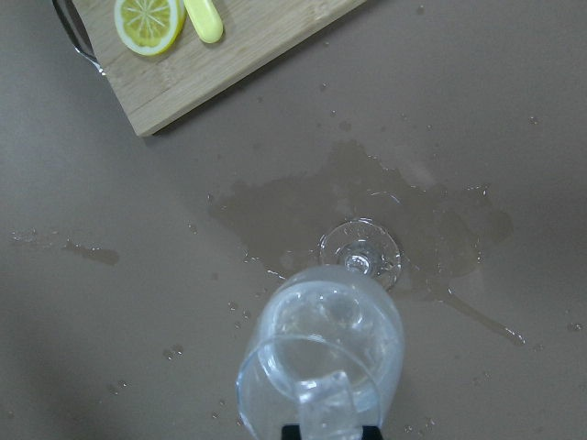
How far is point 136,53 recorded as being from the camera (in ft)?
1.154

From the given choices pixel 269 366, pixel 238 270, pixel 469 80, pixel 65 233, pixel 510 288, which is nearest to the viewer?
pixel 269 366

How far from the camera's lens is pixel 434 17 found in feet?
0.998

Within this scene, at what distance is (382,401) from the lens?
18.5 cm

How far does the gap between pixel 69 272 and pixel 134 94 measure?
20.7cm

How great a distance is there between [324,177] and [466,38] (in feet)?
0.474

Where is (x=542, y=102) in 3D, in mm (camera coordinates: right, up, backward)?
(174, 82, -298)

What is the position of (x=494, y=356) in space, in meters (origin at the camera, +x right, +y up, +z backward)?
(0.163, -0.112, -0.345)

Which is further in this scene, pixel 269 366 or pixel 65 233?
pixel 65 233

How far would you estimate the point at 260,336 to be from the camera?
0.632 feet

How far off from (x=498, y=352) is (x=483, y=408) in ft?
0.175

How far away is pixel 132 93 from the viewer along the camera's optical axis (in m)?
0.361

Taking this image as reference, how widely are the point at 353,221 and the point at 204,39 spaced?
186mm

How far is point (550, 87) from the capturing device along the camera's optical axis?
0.294m

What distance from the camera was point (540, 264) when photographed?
32.1cm

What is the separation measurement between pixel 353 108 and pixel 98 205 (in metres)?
0.263

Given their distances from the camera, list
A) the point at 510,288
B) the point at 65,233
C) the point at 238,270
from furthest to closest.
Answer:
the point at 65,233 → the point at 238,270 → the point at 510,288

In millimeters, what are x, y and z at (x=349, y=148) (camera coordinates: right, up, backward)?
(44, 56, -340)

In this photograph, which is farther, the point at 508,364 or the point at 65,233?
the point at 65,233

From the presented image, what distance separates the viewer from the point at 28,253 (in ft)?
1.485

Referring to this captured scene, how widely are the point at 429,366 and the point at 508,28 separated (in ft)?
0.881

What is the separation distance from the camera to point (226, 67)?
335 mm

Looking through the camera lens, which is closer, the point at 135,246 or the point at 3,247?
the point at 135,246
